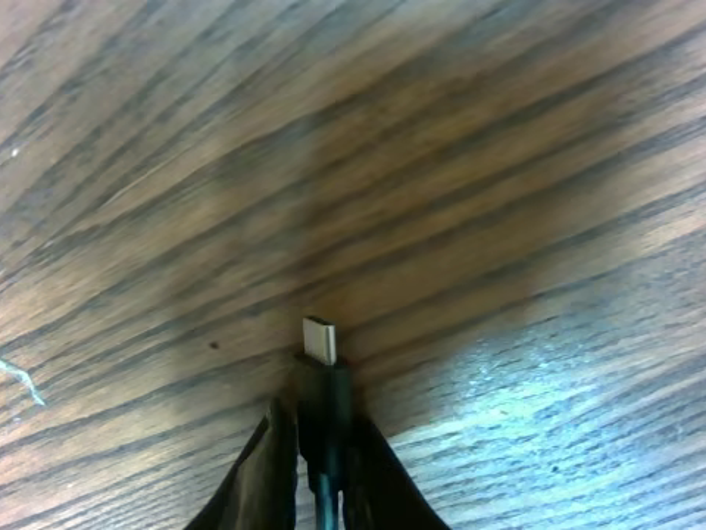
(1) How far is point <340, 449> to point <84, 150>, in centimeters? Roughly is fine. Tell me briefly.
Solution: As the crow flies, point <340, 449> to point <84, 150> is 7 cm.
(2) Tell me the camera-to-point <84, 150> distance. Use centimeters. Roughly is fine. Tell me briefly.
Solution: From the lens, point <84, 150> is about 8 cm away.
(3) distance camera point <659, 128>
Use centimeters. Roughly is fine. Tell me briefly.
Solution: Along the camera's viewing axis, point <659, 128> is 7 cm out.
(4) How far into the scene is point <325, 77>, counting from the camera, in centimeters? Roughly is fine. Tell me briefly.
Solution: In this image, the depth of point <325, 77> is roughly 7 cm.
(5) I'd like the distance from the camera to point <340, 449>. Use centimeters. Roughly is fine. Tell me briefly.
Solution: In this image, the depth of point <340, 449> is roughly 9 cm.
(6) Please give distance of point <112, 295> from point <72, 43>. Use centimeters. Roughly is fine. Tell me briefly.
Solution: The straight-line distance between point <112, 295> and point <72, 43> is 5 cm.
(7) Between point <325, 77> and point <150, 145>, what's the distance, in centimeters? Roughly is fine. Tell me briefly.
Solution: Going straight from point <325, 77> to point <150, 145> covers 3 cm.
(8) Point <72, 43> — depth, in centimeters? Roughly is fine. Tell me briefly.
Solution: The range from the camera to point <72, 43> is 7 cm.
